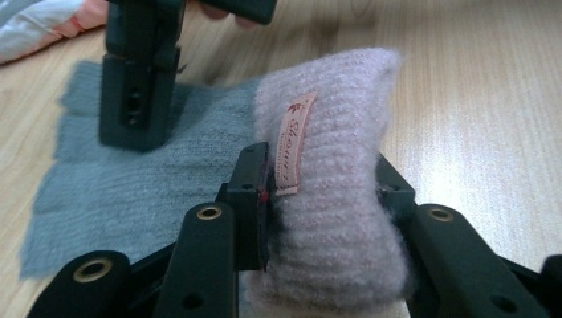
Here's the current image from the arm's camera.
**What's the distance from my viewpoint to the pale pink ribbed cuff at pixel (x=332, y=199)?**
Looking through the camera, the pale pink ribbed cuff at pixel (x=332, y=199) is about 7.3 cm away.

**Distance of the point at (x=324, y=151) from camera < 20 cm? Return a boolean.**
True

**Guess how far the small label at pixel (x=296, y=142) is from the lens.**
In camera coordinates, the small label at pixel (x=296, y=142) has a depth of 8.4 cm.

**What is the depth value of the point at (x=313, y=186)?**
The photo places the point at (x=313, y=186) at a depth of 7.8 cm.

**For my depth test, please say which of the point at (x=434, y=122) and the point at (x=310, y=194) is the farther object.**
Between the point at (x=434, y=122) and the point at (x=310, y=194), the one lying at greater depth is the point at (x=434, y=122).

**Is the camera more than 3 cm away from the point at (x=473, y=239)? Return a boolean.**
True

**Could you check if the point at (x=264, y=232) is closer to the camera than 3.5 cm? Return a boolean.**
False

**Give the depth of the point at (x=473, y=126) relative to the camera.**
From the lens, the point at (x=473, y=126) is about 12.3 cm away.

